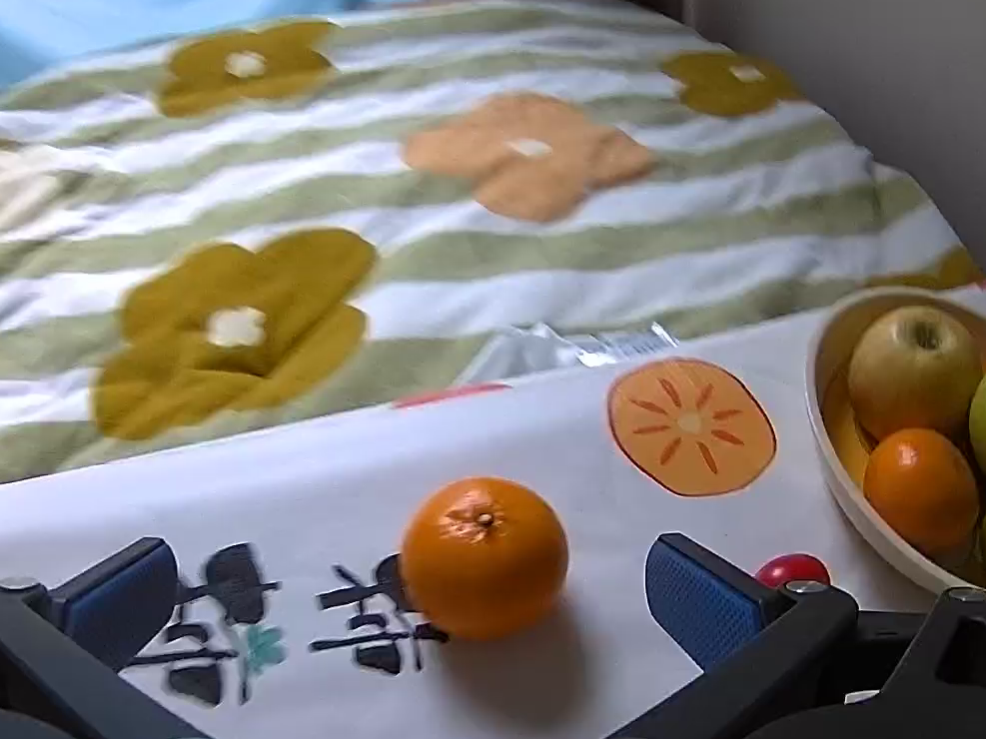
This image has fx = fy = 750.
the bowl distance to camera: 336 millimeters.
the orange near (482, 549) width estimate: 60 millimeters.
